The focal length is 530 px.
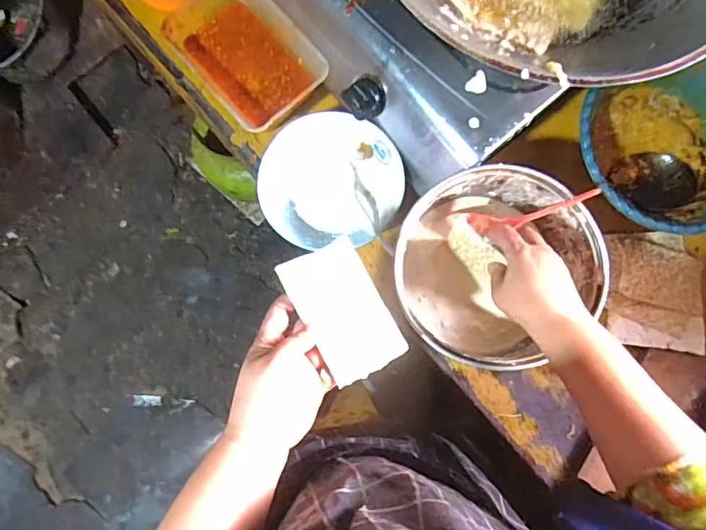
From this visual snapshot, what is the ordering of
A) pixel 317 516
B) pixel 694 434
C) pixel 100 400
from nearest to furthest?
1. pixel 317 516
2. pixel 694 434
3. pixel 100 400

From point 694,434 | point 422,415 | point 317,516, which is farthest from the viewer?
point 422,415

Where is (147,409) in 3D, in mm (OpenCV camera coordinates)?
(-486, 343, 1250)

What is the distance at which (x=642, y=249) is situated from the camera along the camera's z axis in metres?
0.624

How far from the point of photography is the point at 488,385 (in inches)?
24.37

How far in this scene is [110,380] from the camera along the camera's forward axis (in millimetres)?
1252

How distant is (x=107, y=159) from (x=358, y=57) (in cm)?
97.8

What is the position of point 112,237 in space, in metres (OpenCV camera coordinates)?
(-0.592, -0.067, 1.298)

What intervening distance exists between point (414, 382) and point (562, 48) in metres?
0.550

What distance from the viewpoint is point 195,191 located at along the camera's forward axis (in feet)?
4.322

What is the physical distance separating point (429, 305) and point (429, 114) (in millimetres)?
213

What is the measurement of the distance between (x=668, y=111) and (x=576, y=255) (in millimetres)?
242

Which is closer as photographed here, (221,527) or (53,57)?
(221,527)

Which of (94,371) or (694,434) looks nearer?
(694,434)

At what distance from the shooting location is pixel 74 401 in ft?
4.061

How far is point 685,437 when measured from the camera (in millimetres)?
376

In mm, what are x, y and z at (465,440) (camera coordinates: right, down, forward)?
(180, 282, 847)

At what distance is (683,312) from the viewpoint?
2.029 ft

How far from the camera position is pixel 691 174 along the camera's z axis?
0.616 m

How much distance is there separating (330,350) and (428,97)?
28.5 centimetres

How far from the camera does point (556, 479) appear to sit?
60.8 centimetres

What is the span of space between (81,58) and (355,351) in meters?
1.237

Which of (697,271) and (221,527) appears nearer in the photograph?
(221,527)
